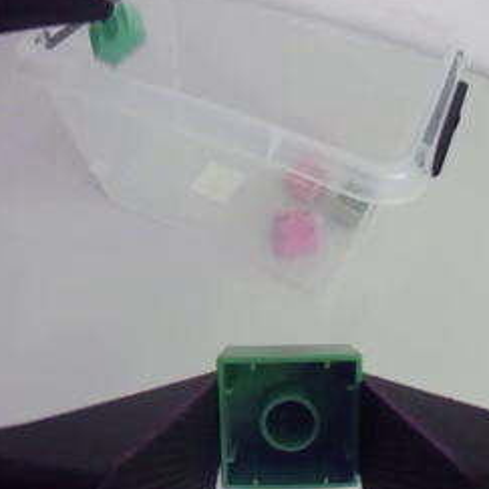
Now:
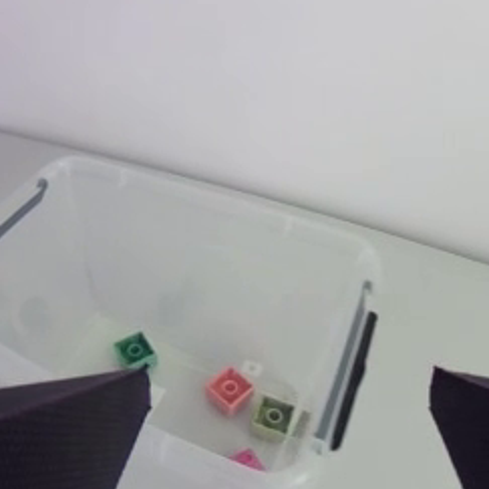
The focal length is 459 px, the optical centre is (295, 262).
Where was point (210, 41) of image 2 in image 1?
out of view
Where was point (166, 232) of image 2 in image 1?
[260, 15]
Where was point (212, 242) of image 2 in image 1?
[306, 22]
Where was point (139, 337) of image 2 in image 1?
hidden
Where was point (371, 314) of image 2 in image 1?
[461, 82]
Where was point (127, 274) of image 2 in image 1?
[216, 64]
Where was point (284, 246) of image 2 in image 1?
[377, 24]
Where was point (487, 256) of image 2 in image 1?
out of view
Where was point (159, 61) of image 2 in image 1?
out of view
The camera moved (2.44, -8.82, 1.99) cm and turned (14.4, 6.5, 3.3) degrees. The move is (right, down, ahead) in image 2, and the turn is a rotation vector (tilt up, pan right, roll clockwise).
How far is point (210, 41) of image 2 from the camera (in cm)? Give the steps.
Match in image 1: out of view, so can't triangulate
Depth by eye ~ 51.4 cm
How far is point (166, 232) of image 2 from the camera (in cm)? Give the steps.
Match in image 1: (260, 15)
Lens distortion: too large to triangulate
Depth by eye ~ 35.8 cm
